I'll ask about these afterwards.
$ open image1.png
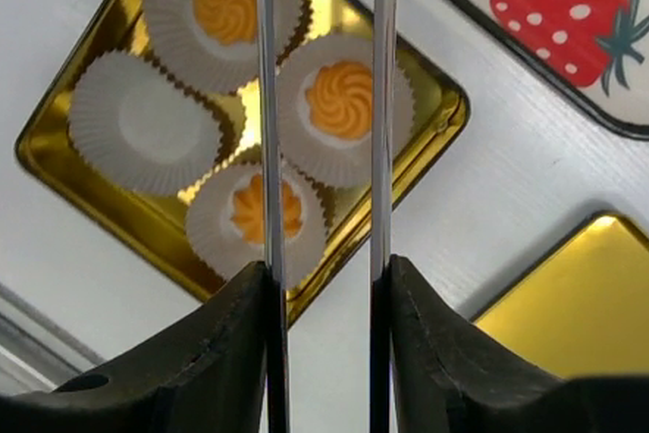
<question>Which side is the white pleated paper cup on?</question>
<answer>left</answer>
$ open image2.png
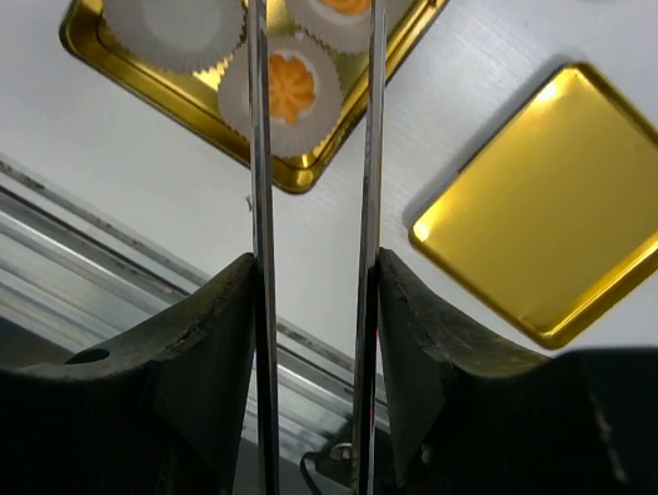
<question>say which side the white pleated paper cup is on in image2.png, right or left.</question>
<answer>left</answer>
